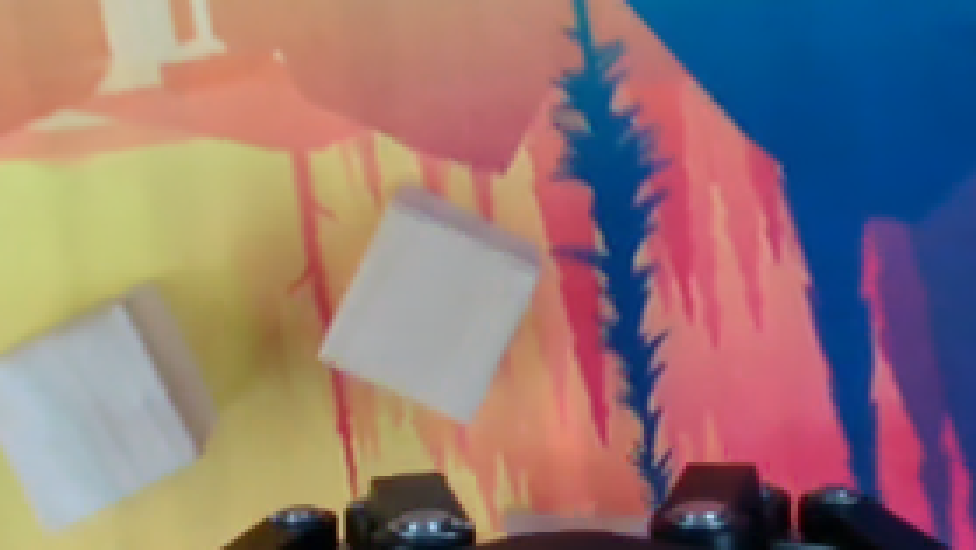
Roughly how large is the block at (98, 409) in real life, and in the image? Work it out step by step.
True size: about 3.5 cm
Edge pixels: (9, 454), (194, 362)
Size in the image = sqrt((194 - 9)^2 + (454 - 362)^2) = 207 px
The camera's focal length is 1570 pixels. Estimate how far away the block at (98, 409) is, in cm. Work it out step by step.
Distance from the camera = focal length * true size / size in the image = 1570 * 3.5 / 207 = 26.5 cm
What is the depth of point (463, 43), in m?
0.305
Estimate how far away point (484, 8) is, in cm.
30.4
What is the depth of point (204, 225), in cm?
30.5
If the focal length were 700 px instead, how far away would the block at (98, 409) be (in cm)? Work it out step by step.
Distance from the camera = focal length * true size / size in the image = 700 * 3.5 / 207 = 11.8 cm
